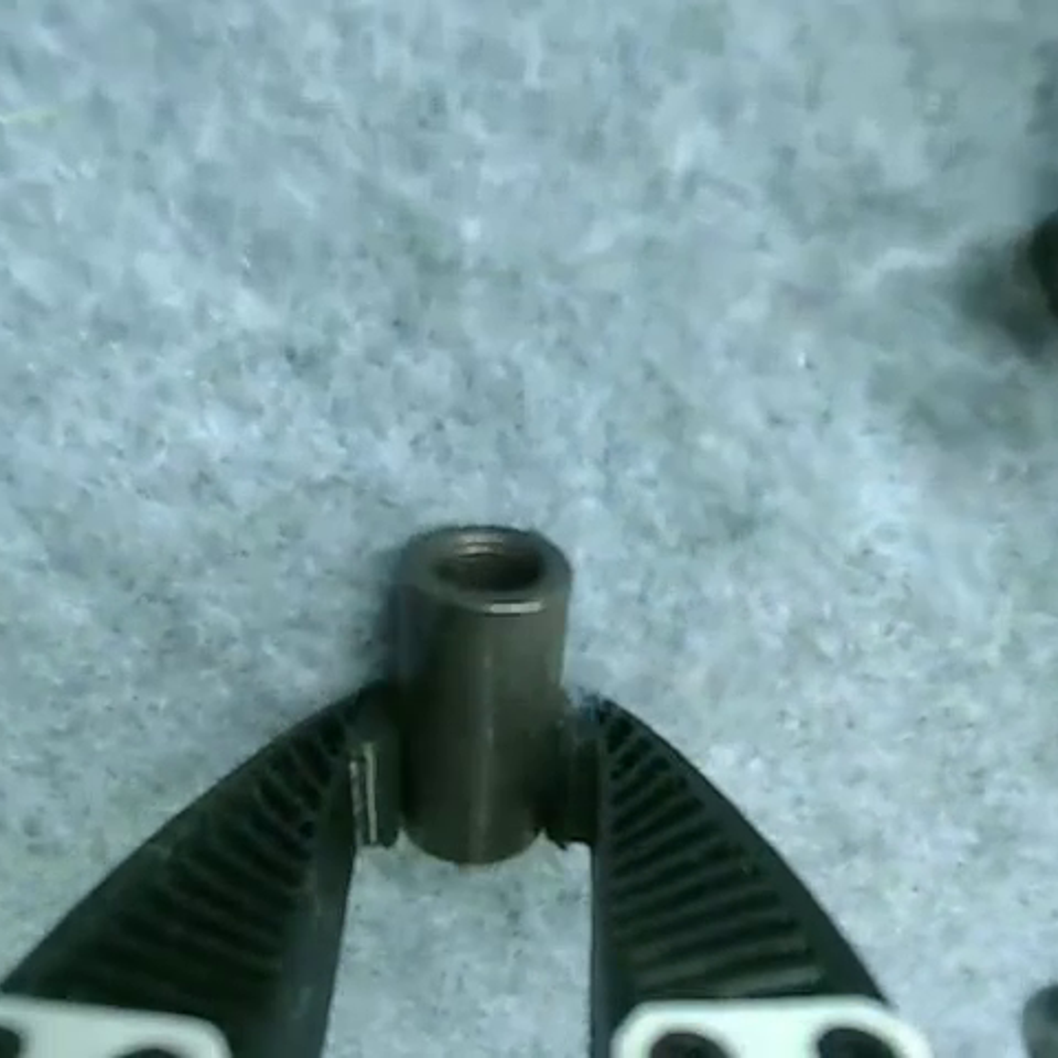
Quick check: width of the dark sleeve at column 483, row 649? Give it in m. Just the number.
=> 0.019
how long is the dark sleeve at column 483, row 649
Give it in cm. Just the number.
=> 3.8
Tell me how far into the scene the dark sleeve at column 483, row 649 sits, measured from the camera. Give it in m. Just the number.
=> 0.098
